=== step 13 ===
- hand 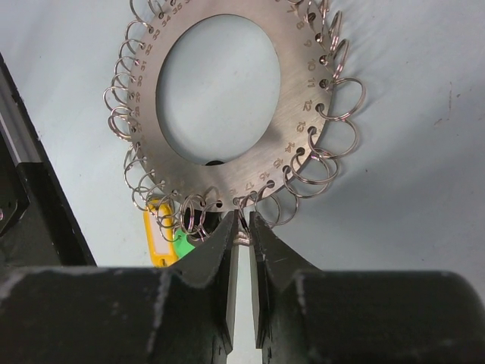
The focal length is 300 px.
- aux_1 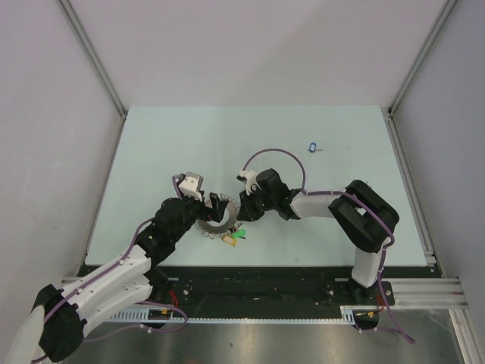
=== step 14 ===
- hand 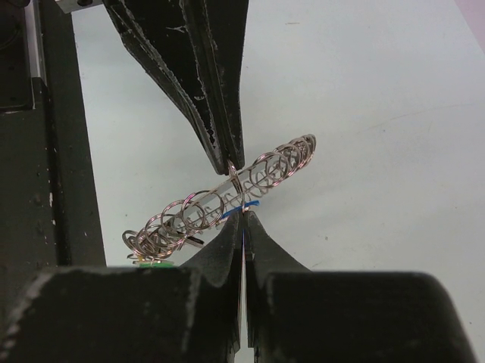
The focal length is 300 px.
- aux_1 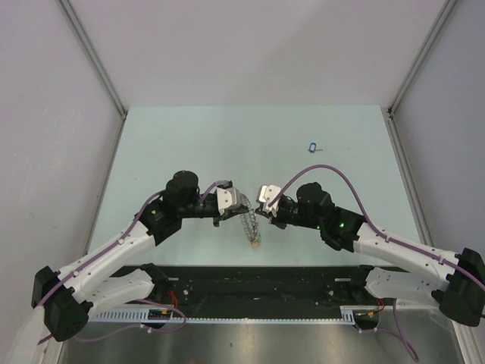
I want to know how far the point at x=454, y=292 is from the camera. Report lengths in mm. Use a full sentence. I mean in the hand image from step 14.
Looking through the camera, the point at x=454, y=292 is about 380 mm away.
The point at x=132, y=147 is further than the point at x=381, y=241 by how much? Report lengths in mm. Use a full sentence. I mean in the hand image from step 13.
Depth-wise, the point at x=132, y=147 exceeds the point at x=381, y=241 by 74 mm.
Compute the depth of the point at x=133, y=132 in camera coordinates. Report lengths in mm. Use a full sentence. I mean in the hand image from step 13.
The camera is separated from the point at x=133, y=132 by 207 mm.
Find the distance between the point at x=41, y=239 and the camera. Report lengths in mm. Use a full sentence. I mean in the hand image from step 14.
The point at x=41, y=239 appears at a camera distance of 291 mm.
